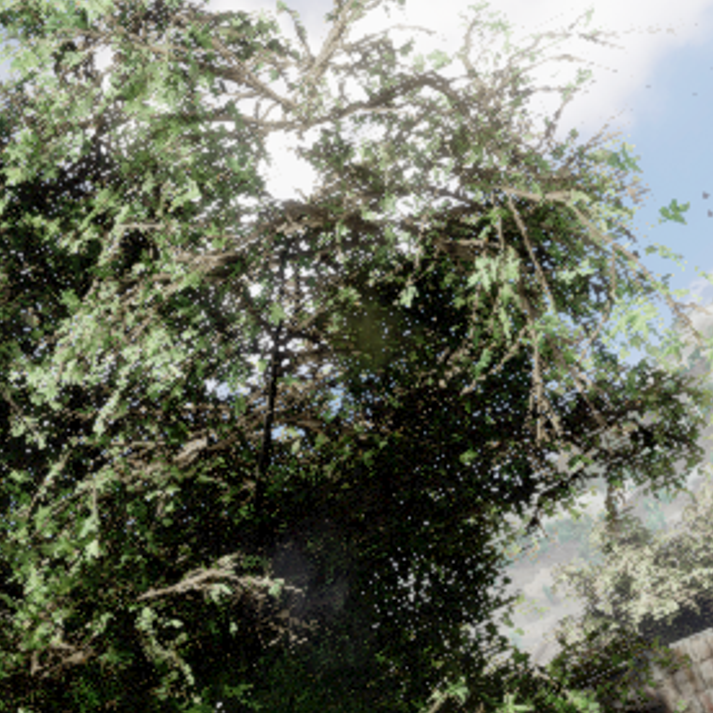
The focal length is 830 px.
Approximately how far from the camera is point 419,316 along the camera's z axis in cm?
420

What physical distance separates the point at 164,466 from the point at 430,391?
1.87 m

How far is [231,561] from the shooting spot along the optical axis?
4568mm

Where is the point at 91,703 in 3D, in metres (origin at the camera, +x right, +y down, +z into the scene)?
(-1.24, 1.62, 3.66)

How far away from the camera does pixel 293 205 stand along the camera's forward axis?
10.2 feet

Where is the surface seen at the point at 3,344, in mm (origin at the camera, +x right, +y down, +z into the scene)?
(-2358, -58, 5473)

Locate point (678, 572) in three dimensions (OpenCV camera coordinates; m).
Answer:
(8.94, 6.10, 22.83)

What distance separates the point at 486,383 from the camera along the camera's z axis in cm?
495

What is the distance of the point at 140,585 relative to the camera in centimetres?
456

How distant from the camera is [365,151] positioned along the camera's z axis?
3859mm

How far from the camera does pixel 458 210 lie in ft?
12.5

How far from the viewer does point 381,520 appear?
4.44 m

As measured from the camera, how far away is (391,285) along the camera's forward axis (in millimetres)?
4222

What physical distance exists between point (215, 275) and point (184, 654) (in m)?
2.03
